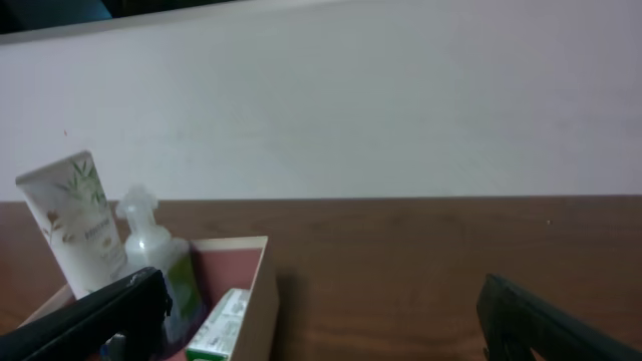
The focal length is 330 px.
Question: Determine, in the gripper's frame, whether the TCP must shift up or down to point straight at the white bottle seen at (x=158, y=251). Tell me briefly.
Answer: Move down.

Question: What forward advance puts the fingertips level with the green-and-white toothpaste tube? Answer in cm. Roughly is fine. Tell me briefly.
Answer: That'd be 18 cm.

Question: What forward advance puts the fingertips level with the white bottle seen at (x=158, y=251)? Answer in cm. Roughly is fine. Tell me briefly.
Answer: That'd be 18 cm.

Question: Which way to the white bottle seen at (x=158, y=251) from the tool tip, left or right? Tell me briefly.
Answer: From what I can see, left.

